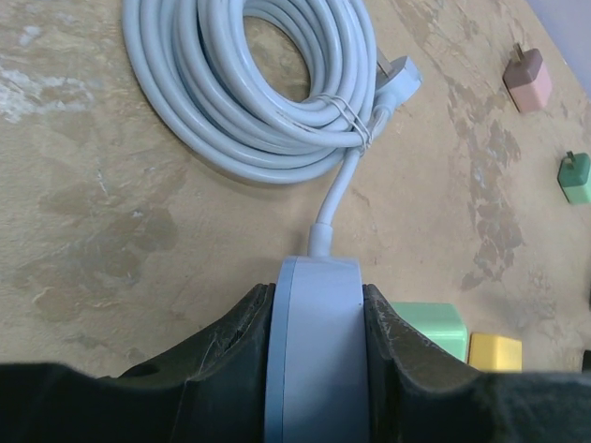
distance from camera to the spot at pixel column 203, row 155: 18 cm
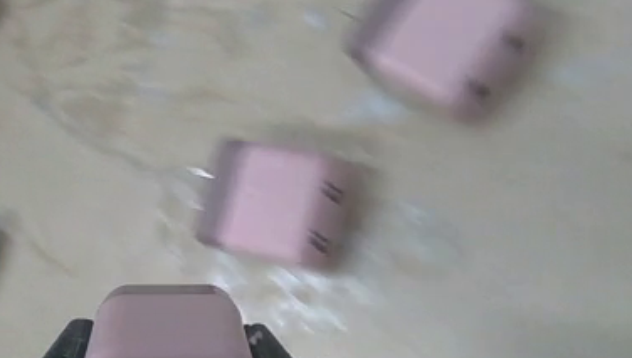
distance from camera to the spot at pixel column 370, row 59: 26 cm
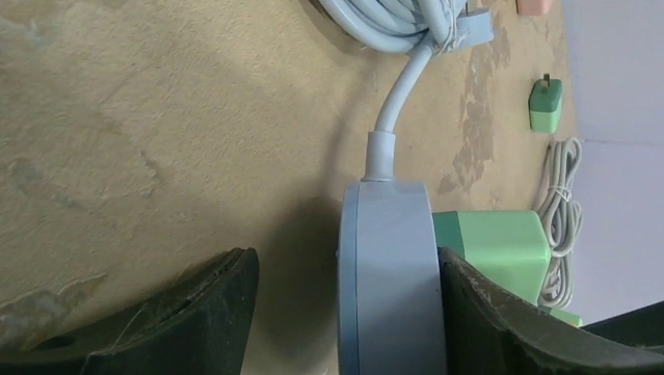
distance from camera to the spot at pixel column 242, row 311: 13 cm
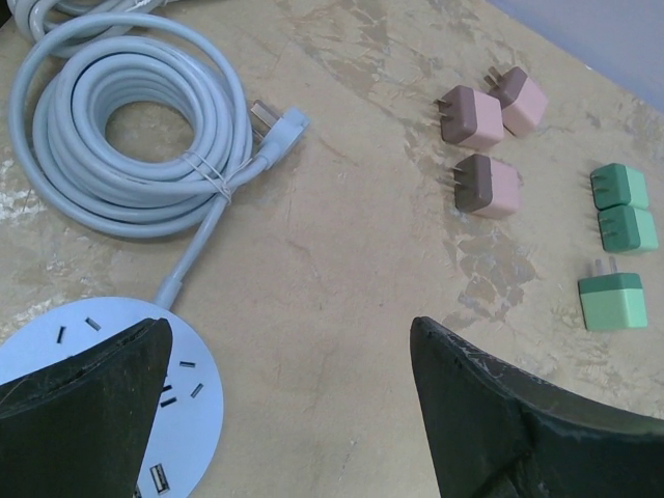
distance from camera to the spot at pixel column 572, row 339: 38 cm
